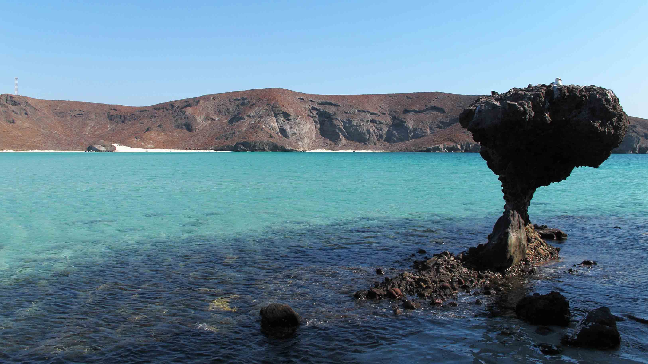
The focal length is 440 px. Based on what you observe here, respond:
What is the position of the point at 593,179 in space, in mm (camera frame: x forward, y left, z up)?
(41875, -25514, 198)

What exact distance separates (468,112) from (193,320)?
9.54 m

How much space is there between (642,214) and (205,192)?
24.8 m

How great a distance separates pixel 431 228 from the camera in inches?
690

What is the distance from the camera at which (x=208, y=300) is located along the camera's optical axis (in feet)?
30.6

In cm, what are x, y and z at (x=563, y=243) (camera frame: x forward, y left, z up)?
(1486, -805, -207)

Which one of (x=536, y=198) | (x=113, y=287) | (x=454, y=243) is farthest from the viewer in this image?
(x=536, y=198)

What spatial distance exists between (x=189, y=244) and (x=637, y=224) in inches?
702

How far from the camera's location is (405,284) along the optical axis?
9.95m

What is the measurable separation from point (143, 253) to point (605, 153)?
13699 mm

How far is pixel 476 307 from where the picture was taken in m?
8.96

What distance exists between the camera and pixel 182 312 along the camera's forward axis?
338 inches

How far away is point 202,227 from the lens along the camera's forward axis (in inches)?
699

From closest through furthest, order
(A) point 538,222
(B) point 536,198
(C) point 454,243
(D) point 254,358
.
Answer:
1. (D) point 254,358
2. (C) point 454,243
3. (A) point 538,222
4. (B) point 536,198

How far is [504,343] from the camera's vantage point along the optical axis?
730cm

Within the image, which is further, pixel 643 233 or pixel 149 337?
pixel 643 233

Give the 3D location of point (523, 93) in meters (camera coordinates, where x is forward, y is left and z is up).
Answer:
(11.91, -5.37, 2.38)

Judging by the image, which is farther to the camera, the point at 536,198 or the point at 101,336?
the point at 536,198

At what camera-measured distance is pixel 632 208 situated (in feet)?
75.7

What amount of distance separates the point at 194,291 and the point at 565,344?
24.1 feet

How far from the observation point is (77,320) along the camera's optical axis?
8164 millimetres

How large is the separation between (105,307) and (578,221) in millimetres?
18523

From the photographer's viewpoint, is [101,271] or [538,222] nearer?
[101,271]
